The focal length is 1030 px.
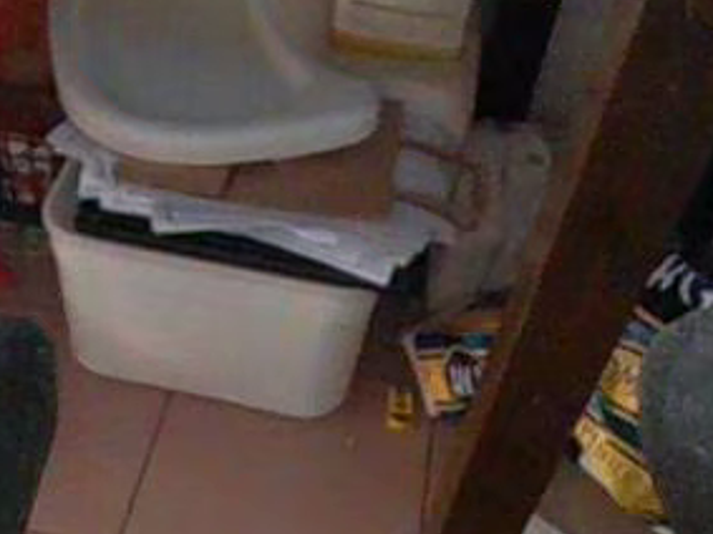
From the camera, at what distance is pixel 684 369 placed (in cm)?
9.7

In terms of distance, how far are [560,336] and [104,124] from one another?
45.6 centimetres

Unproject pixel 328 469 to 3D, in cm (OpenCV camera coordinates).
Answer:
(-2.7, 19.4, 97.0)

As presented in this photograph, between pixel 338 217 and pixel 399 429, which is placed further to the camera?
pixel 399 429

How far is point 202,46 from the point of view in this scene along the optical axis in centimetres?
96.9

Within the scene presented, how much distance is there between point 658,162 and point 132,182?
479 mm

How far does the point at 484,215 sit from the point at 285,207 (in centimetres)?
18.7

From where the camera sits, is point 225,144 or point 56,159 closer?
point 225,144

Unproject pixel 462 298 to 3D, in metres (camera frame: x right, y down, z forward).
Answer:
(0.101, 0.032, 0.998)

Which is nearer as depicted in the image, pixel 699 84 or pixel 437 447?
pixel 699 84

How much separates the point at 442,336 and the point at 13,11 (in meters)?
0.54

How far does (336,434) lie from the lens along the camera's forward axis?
3.282ft

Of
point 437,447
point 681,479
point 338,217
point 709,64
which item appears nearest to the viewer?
point 681,479

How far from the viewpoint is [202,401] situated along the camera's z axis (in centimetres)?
100.5

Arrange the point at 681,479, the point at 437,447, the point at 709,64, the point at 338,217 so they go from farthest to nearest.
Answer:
the point at 437,447, the point at 338,217, the point at 709,64, the point at 681,479

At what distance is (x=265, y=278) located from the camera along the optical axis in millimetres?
871

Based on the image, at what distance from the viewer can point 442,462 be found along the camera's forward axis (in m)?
0.99

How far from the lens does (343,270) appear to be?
2.854 feet

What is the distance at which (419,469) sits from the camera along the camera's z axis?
3.231 feet

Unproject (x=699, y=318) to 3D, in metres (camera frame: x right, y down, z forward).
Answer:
(0.034, 0.005, 0.103)

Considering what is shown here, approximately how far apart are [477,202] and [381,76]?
156mm

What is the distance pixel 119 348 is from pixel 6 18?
36.1 cm

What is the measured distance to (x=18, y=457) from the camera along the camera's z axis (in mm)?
86
